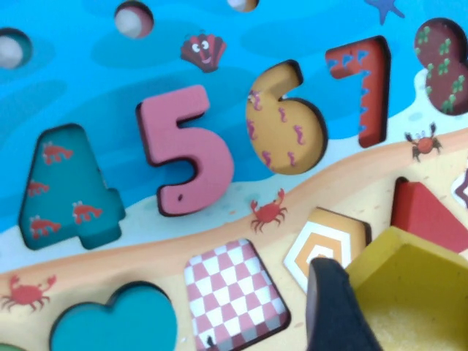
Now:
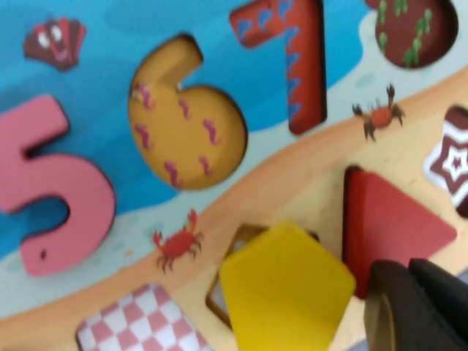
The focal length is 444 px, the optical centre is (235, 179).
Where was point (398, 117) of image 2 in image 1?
[437, 147]
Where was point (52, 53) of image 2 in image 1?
[200, 58]
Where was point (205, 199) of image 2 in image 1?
[291, 183]
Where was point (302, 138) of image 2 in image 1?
[367, 150]
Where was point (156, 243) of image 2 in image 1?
[252, 209]
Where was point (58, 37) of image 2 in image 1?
[205, 48]
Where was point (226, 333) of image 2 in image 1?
[295, 289]
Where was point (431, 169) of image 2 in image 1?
[456, 192]
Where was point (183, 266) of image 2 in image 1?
[269, 230]
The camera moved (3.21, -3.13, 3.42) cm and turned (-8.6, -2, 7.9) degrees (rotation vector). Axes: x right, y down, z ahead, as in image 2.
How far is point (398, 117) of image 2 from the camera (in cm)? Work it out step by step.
In image 1: (437, 147)
Lens distortion: small
With the camera's turn undone = (437, 147) rotated by (8.6, 2, -7.9) degrees = (451, 48)
Parallax in y = 48 − 117 = -69 px
Pixels from centre = 48 − 179 = -131 px
Depth = (focal length × move down − pixels from centre × move ahead) ÷ parallax = (444 × (-3.13) − (-131) × 3.42) ÷ (-69) = (-1389.72 − (-448.02)) ÷ (-69) = -941.7 ÷ (-69) = 13.6 cm
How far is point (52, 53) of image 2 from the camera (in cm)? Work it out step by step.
In image 1: (200, 58)
Lens distortion: small
With the camera's turn undone = (200, 58) rotated by (8.6, 2, -7.9) degrees = (192, -11)
Parallax in x = 192 − 52 = 140 px
Pixels from centre = 192 − 235 = -43 px
Depth = (focal length × move right − pixels from centre × move ahead) ÷ parallax = (444 × 3.21 − (-43) × 3.42) ÷ 140 = (1425.24 − (-147.06)) ÷ 140 = 1572.3 ÷ 140 = 11.2 cm
